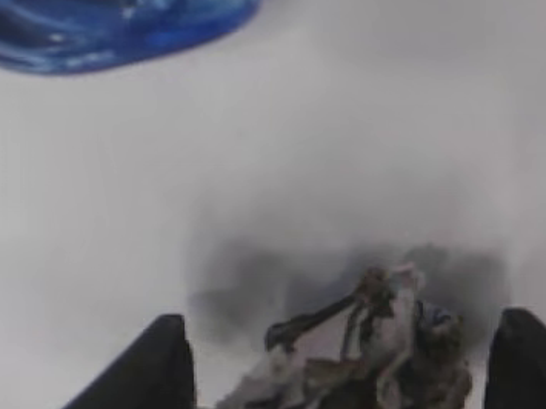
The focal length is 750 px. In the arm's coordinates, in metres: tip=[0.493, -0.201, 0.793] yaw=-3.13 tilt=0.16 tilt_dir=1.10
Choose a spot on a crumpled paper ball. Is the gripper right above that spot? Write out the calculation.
Crumpled paper ball: pixel (340, 405)
Spot straight below the gripper: (336, 334)
Gap right in the image ≈ 0.002 m
Gap up in the image ≈ 0.001 m
Image right, in the arm's axes = (cos(yaw), sin(yaw)) = (cos(-3.13), sin(-3.13)) = (-1.000, -0.012)
Image up, in the arm's axes = (-sin(yaw), cos(yaw)) = (0.012, -1.000)
Move = gap right * image right + gap up * image up = 0.002 * (-1.000, -0.012) + 0.001 * (0.012, -1.000) = (-0.002, -0.001) m
Target = tip + move = (0.493, -0.201) + (-0.002, -0.001) = (0.491, -0.202) m
Distance to move = sqrt((-0.002)^2 + (-0.001)^2) = 0.002 m
Lined up (within 0.02 m)? 0.002 < 0.02, so yes
